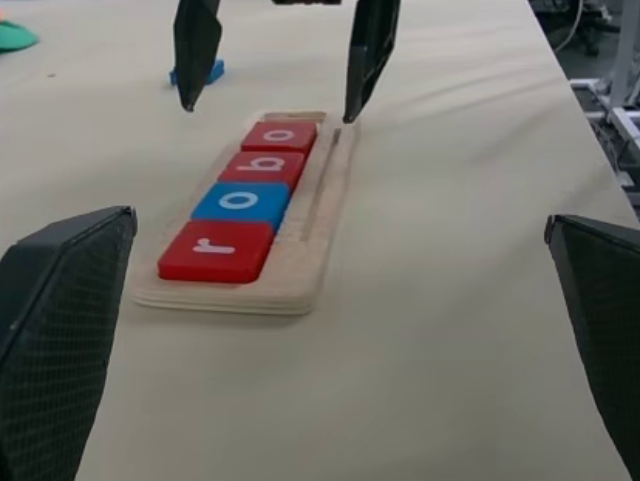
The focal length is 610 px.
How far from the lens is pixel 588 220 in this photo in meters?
0.097

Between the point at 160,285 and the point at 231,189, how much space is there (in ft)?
0.180

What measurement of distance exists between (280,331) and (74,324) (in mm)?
102

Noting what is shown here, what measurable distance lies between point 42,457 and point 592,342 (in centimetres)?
7.5

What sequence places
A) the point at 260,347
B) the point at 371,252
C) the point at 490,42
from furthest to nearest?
the point at 490,42, the point at 371,252, the point at 260,347

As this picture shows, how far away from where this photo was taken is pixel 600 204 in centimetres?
22.8

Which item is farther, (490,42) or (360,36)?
(490,42)

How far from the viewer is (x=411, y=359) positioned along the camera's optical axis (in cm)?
15.9

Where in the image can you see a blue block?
[217,68]

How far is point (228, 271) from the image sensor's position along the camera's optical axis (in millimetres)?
182

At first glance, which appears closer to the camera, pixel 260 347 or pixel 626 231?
pixel 626 231

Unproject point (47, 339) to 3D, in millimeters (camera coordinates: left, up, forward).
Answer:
(30, -11, 67)

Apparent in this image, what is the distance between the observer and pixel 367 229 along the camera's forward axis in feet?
0.716

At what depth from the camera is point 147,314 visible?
0.182 metres

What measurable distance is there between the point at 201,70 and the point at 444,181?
0.120 meters

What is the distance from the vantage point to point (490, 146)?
27.4 centimetres

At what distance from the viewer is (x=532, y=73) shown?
368 millimetres

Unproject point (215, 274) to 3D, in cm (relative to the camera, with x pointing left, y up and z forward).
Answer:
(3.1, -1.0, 18.3)
